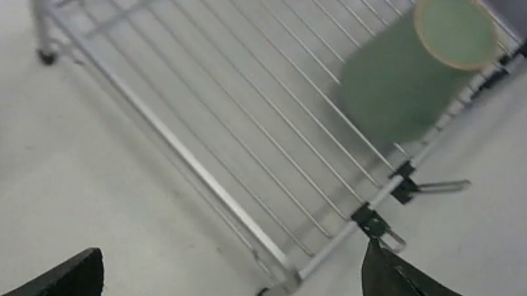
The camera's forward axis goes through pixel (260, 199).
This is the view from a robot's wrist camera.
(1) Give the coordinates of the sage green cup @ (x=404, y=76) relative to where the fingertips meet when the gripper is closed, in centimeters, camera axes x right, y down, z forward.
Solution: (12.6, -12.4, 26.7)
